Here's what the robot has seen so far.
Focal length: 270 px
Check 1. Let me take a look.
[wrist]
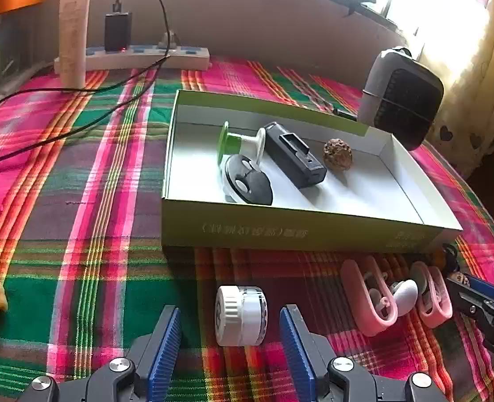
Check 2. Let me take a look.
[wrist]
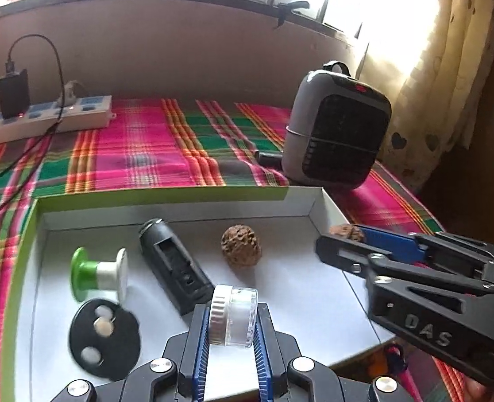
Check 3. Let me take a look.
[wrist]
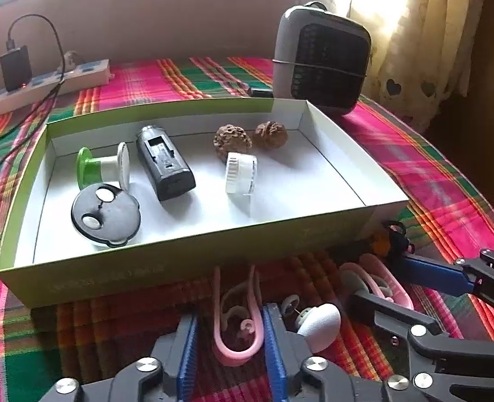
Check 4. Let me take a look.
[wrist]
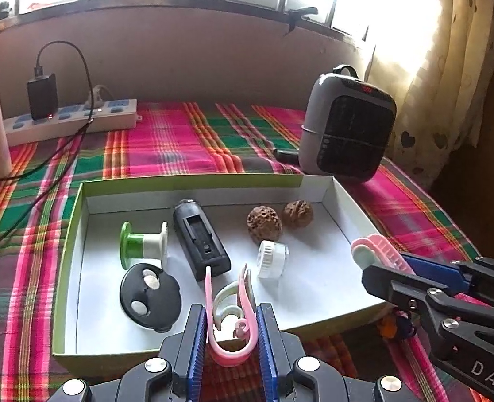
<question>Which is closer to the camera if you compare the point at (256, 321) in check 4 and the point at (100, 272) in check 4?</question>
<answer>The point at (256, 321) in check 4 is in front.</answer>
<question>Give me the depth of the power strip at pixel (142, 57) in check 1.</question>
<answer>35.3cm, roughly.</answer>
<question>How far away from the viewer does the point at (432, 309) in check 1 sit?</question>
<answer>About 14.2cm.</answer>
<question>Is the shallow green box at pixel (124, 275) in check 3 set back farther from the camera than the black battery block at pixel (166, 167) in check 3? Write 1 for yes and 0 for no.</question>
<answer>0</answer>
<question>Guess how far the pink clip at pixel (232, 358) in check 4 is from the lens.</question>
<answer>Estimated at 9.4cm.</answer>
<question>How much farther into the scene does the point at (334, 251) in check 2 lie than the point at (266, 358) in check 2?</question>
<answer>Around 7.5cm, I think.</answer>
